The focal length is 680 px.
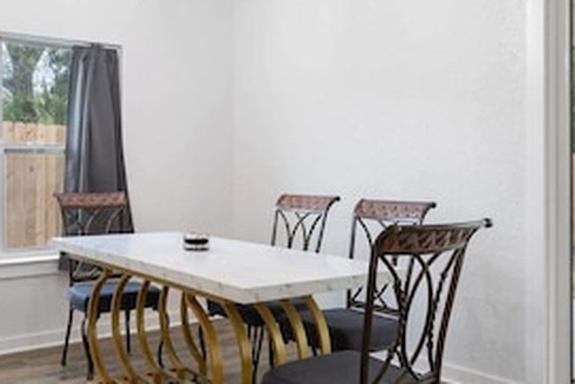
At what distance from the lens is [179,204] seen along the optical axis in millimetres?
4907

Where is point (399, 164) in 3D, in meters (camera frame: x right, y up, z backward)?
(0.63, 0.17, -3.96)

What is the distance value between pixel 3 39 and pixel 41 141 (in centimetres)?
69

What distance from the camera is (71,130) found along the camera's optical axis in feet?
14.2

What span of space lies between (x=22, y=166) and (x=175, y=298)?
4.93ft

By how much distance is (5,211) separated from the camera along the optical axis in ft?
13.7

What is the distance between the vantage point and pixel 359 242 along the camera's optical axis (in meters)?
4.24

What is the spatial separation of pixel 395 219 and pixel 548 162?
77 centimetres

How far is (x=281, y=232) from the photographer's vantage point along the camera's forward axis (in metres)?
4.76

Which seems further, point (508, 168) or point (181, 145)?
point (181, 145)

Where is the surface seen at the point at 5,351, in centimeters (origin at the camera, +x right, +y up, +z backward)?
(-174, -97, -405)

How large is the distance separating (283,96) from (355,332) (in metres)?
2.28

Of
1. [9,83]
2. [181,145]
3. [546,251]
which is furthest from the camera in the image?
[181,145]

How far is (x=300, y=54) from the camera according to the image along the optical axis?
461 centimetres

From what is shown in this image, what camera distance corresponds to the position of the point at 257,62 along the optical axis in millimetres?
4974

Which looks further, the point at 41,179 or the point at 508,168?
the point at 41,179

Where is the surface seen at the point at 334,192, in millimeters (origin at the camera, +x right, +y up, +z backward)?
(285, 6, -4396)

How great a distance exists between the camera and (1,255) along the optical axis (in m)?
4.16

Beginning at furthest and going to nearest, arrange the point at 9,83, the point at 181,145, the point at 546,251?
the point at 181,145, the point at 9,83, the point at 546,251

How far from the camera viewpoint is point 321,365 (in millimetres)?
2339

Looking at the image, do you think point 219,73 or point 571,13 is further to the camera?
point 219,73

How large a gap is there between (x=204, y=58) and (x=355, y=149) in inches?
58.8

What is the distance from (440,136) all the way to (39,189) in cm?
255
